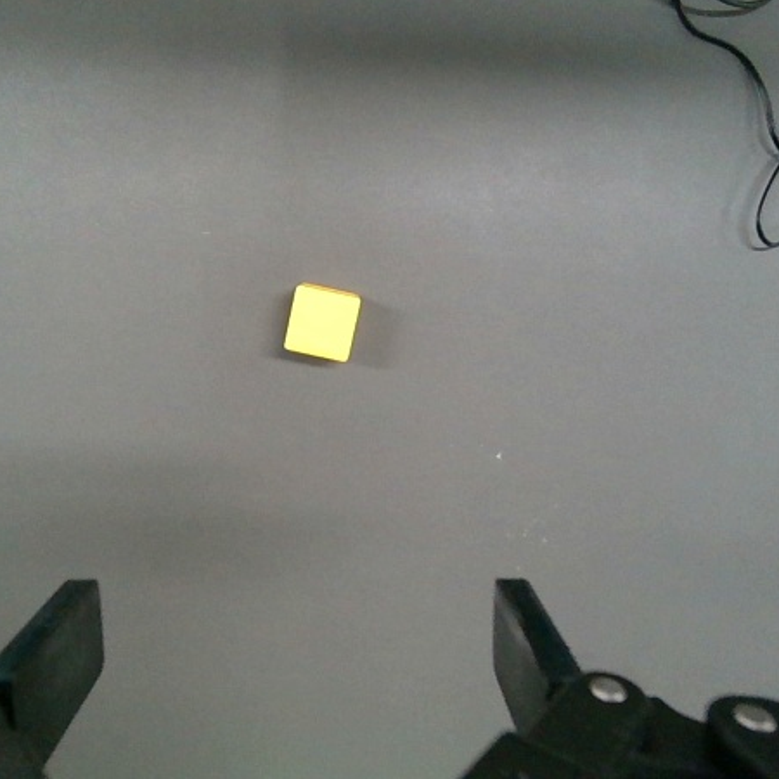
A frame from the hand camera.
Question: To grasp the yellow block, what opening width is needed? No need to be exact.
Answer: 50 millimetres

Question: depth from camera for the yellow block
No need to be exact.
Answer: 511 millimetres

